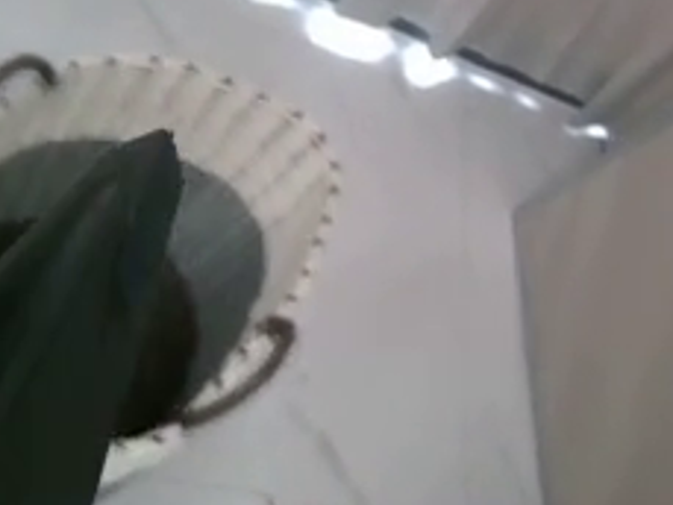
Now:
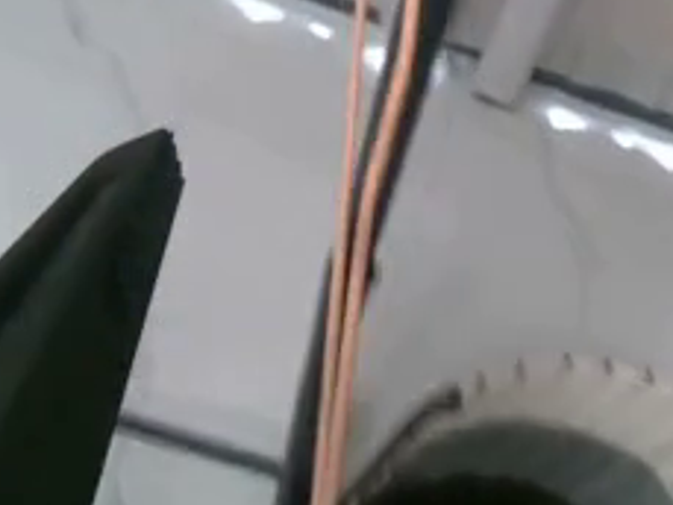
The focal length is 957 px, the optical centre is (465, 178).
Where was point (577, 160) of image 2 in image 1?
out of view
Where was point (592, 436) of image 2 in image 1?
[179, 163]
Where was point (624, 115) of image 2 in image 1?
out of view
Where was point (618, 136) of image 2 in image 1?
out of view
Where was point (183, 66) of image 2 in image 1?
out of view
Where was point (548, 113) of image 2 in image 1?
out of view
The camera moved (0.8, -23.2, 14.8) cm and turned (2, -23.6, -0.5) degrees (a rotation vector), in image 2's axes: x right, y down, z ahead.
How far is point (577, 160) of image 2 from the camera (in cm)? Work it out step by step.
In image 1: out of view, so can't triangulate
Depth: about 147.8 cm
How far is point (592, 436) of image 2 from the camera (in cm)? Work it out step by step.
In image 1: (179, 163)
Lens distortion: small
Without the rotation = (179, 163) rotated by (-2, 23.6, 0.5) degrees = (582, 196)
Shift in y = 196 - 436 = -240 px
Pixels from centre = 196 - 178 = 18 px
Depth = (focal length * move down - pixels from centre * move ahead) / shift = (957 * (-23.2) - 18 * 14.8) / (-240) = (-22202.4 - 266.4) / (-240) = -22468.8 / (-240) = 93.6 cm
